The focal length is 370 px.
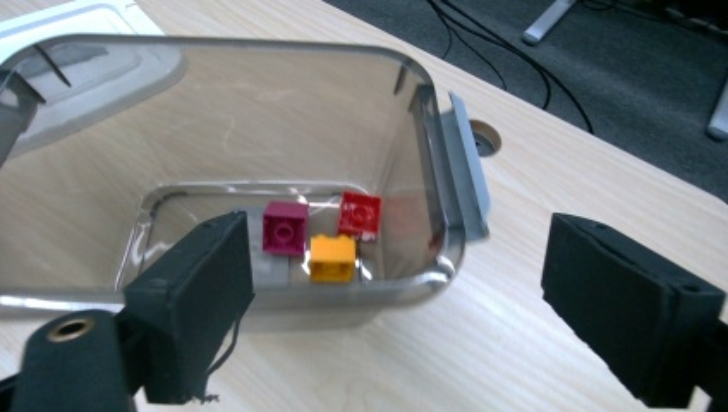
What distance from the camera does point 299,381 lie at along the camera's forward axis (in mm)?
251

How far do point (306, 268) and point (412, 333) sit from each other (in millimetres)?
94

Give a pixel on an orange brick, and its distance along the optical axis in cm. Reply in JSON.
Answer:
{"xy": [333, 258], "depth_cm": 26.0}

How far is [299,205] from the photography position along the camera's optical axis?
29.0 centimetres

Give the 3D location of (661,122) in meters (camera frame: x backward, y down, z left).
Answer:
(-1.379, -0.309, -1.113)

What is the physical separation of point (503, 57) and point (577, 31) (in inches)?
17.49

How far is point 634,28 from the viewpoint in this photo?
1.688 m

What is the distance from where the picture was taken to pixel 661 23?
5.696ft

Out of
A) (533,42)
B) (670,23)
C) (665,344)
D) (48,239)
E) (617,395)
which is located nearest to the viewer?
(665,344)

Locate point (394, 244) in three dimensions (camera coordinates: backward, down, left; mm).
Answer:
(-266, 28, -22)

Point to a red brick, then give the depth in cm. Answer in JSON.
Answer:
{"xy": [359, 213], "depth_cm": 30.1}

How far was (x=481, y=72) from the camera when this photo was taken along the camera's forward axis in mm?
1425

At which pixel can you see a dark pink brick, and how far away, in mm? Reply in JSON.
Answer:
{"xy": [285, 229], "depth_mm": 286}

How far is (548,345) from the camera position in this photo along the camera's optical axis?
10.95 inches

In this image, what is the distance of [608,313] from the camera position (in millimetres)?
74

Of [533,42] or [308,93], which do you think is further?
[533,42]

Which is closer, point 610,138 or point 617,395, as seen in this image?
point 617,395

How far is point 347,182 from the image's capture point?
331mm

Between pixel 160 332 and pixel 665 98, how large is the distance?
1.900 meters
